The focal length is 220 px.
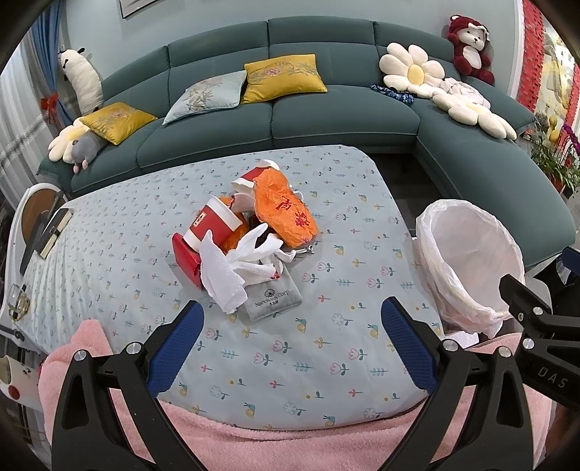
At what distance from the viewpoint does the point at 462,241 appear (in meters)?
0.41

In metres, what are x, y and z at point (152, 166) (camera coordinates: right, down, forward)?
(-0.691, -0.343, 0.920)

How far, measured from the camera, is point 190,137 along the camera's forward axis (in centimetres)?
87.5

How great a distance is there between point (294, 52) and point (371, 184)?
1.21 m

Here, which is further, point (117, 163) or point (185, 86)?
point (185, 86)

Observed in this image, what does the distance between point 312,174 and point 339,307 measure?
0.30 meters

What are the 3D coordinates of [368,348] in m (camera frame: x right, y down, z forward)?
(0.100, 0.146, 0.250)

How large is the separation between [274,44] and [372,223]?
1.40 m

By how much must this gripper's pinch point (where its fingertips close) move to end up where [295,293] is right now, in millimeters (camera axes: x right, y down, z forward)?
(7, 44, 168)

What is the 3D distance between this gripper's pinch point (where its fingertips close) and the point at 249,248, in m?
0.14

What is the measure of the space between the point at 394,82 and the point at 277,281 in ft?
4.56

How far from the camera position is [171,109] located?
0.92 meters

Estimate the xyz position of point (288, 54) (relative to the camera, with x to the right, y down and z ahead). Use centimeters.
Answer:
(-1.3, -112.2, 105.3)

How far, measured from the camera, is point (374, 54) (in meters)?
1.03

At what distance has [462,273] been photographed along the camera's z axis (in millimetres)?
436

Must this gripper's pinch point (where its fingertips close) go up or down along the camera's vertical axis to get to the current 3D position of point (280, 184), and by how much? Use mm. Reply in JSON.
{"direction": "up", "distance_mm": 115}

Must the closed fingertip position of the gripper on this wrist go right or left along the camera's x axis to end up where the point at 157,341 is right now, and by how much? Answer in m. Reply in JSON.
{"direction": "left", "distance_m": 0.055}

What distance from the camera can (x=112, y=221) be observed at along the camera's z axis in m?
0.46

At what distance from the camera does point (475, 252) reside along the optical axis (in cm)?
38.5

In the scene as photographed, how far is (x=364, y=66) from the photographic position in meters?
1.06

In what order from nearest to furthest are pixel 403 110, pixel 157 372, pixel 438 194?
pixel 157 372 → pixel 403 110 → pixel 438 194

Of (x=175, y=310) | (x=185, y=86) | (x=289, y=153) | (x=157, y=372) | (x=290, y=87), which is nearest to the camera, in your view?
(x=157, y=372)

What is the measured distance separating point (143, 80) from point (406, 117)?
175.2 centimetres

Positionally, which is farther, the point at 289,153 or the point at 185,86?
the point at 185,86

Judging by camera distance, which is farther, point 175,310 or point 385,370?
point 175,310

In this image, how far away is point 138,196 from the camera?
0.51m

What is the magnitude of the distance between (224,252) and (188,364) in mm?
185
